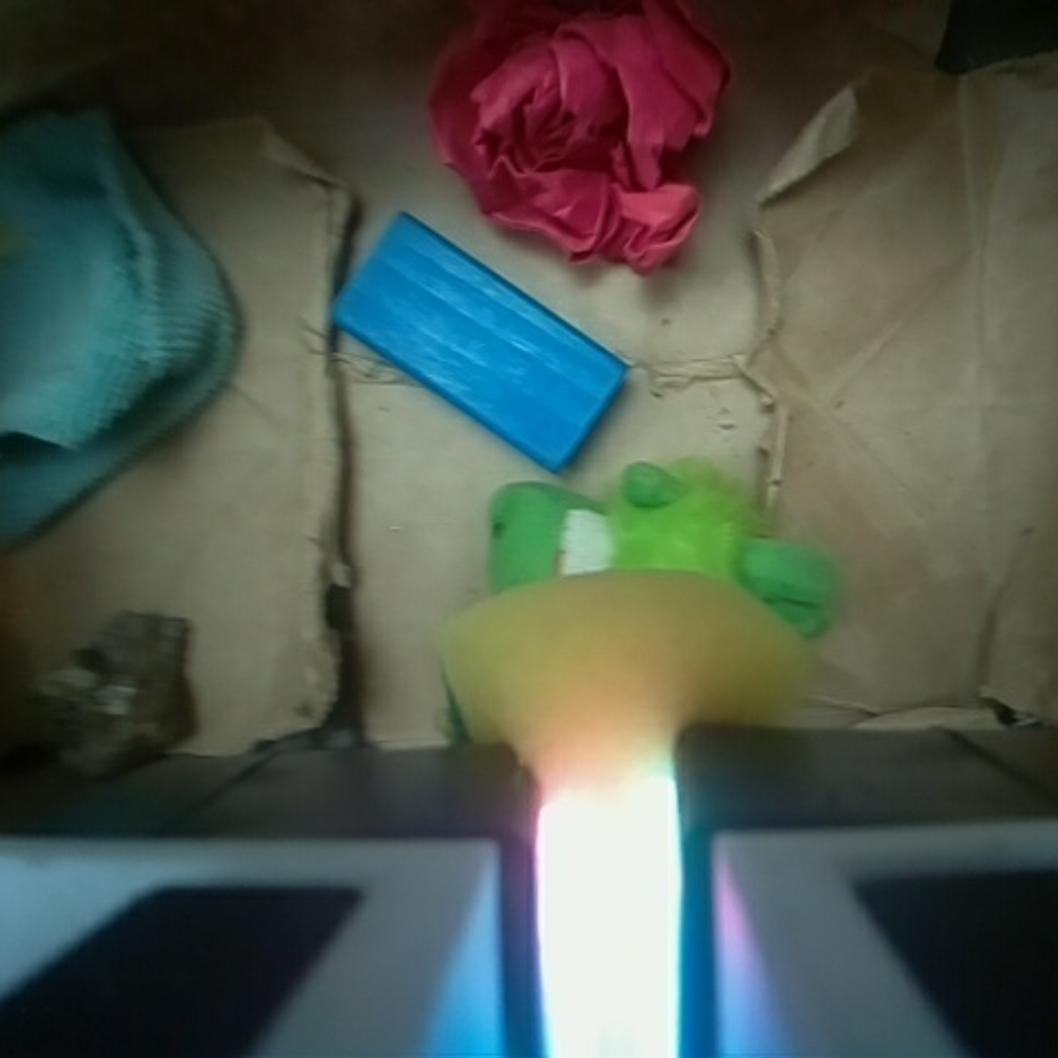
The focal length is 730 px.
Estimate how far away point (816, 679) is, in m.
0.179
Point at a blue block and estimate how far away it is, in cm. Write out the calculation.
Location: (426, 307)
Endpoints: (364, 264), (596, 422)
Apparent span = √((596 - 364)² + (422 - 264)²) = 281 px
True span ≈ 6.3 cm
Distance = focal length × true span / apparent span = 730 × 6.3 / 281 = 16.4 cm
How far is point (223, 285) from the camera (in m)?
0.170
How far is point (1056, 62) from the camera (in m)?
0.144
